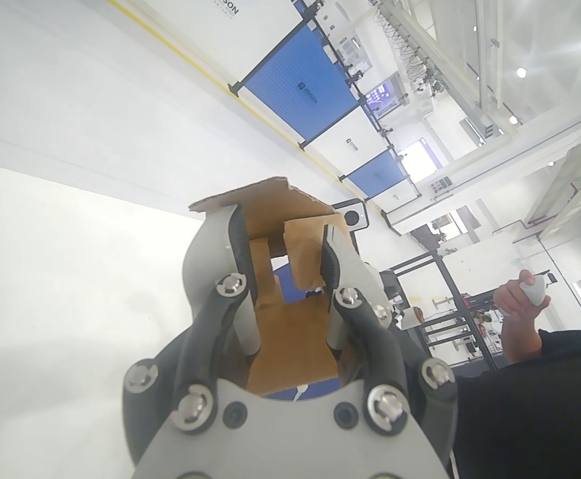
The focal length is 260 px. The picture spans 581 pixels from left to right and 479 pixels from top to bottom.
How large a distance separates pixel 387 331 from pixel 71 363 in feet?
1.577

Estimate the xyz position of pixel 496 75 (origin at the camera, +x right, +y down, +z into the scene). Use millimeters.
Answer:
(3693, -2943, 4340)

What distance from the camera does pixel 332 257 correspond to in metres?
0.116

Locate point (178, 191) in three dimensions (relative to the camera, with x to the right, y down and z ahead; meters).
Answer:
(-0.730, -0.311, 1.704)

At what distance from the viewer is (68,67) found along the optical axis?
1.426m

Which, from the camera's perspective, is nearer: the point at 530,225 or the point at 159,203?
the point at 159,203

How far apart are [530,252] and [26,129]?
8.184 m

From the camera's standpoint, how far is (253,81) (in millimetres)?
3057

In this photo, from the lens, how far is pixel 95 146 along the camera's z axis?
1.357m

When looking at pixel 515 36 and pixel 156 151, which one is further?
pixel 515 36

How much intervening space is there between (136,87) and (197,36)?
1.193m

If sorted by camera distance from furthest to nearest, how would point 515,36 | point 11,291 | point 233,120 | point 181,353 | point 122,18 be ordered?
point 515,36
point 233,120
point 122,18
point 11,291
point 181,353

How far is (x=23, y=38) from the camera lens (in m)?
1.259

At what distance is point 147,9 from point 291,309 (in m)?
3.260

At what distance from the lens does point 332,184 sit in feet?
15.005

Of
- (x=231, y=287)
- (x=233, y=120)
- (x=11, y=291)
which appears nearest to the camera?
(x=231, y=287)

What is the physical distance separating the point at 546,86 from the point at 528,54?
2.219 feet

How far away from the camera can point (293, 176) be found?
11.003 ft

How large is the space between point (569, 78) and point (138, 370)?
6.339m

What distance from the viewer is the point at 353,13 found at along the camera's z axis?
15.988ft

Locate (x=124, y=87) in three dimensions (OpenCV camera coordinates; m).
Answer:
(-1.142, -1.044, 1.730)

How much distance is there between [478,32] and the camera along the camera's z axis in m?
4.014

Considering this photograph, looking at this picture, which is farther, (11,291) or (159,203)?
(159,203)
